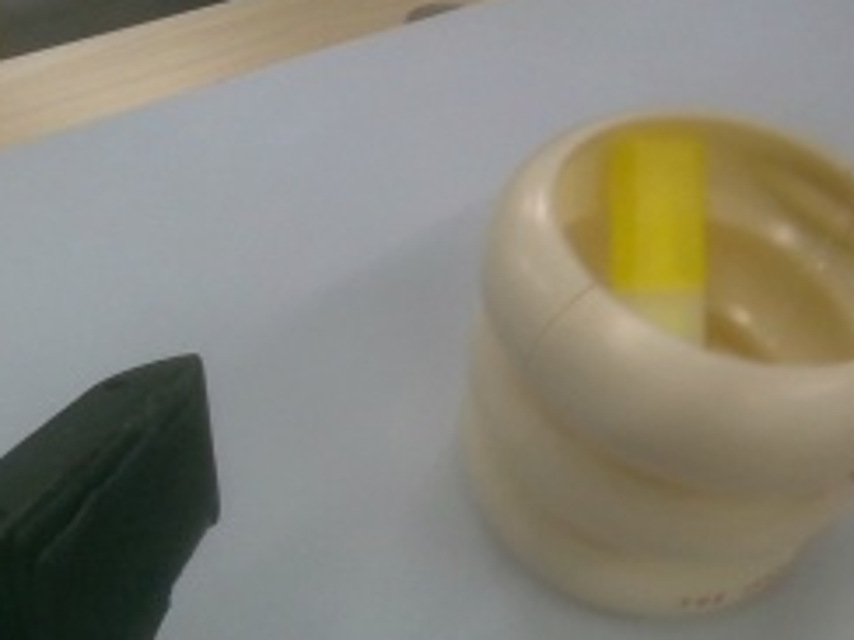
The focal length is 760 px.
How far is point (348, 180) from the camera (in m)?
0.31
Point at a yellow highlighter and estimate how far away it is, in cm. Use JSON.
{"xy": [656, 155], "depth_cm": 18.8}
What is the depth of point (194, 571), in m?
0.20
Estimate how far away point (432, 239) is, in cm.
29.1
